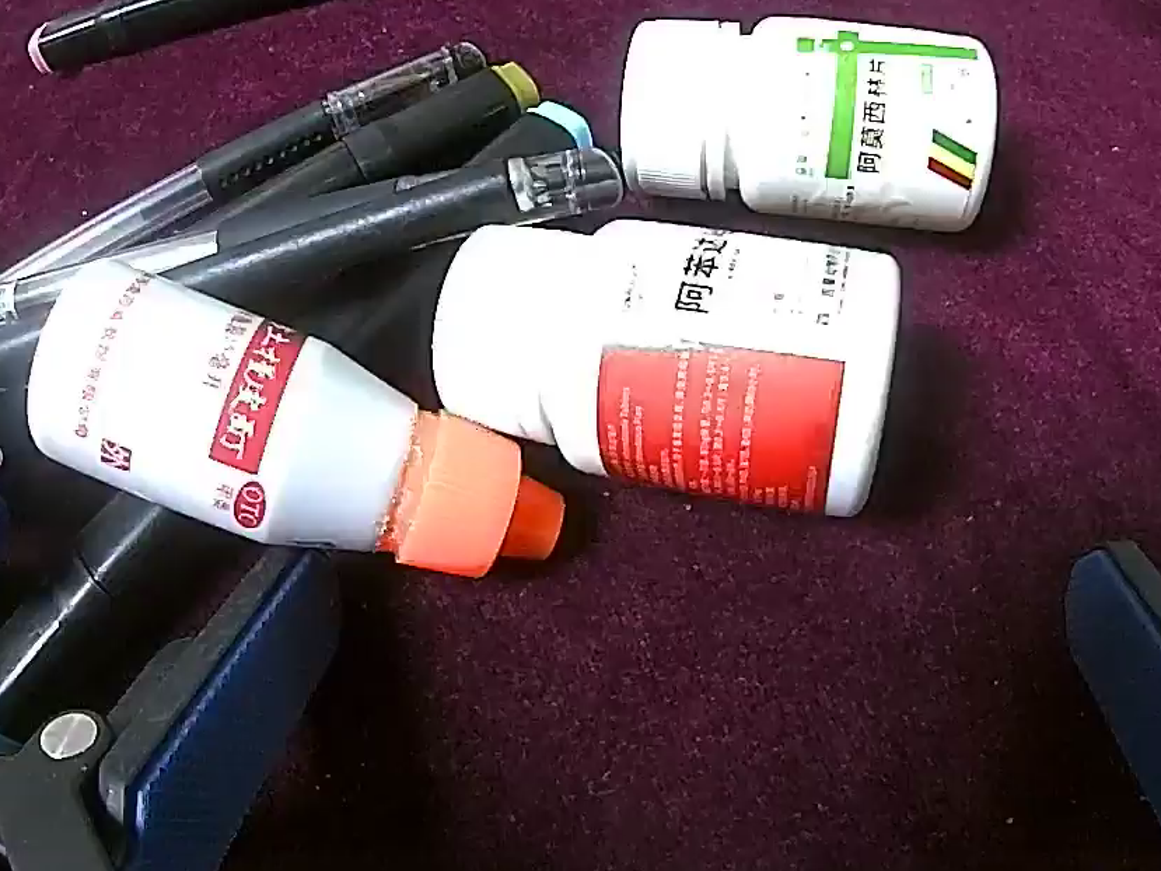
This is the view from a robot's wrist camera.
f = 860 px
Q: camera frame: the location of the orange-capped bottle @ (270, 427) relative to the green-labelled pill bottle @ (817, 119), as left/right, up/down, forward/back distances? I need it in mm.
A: left 67; down 42; back 36
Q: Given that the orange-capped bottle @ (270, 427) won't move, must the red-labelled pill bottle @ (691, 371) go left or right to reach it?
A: left
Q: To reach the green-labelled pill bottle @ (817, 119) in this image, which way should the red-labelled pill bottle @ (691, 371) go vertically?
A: up
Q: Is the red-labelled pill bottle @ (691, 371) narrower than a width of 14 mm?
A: No.
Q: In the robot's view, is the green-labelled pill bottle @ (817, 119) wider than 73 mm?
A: No.
